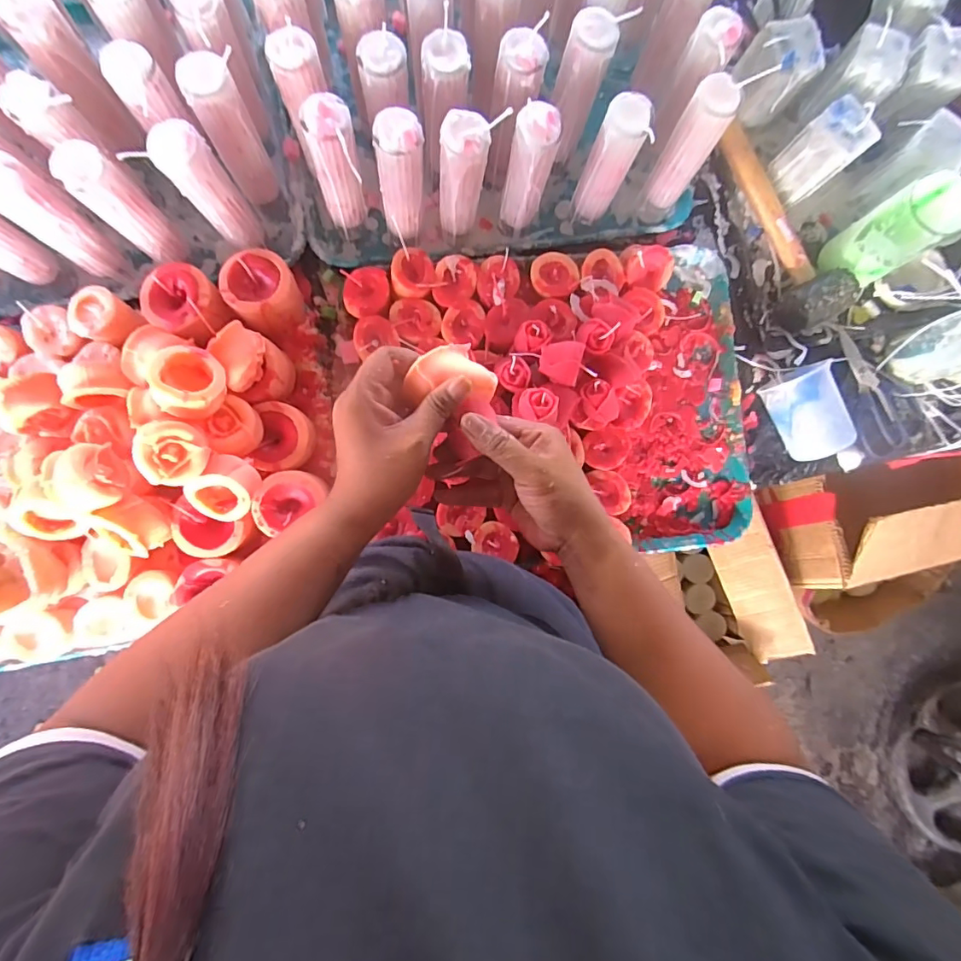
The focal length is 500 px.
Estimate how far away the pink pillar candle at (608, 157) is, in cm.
49.5
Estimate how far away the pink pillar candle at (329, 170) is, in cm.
46.7
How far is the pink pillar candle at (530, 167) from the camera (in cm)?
49.9
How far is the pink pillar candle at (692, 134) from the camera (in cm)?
49.6
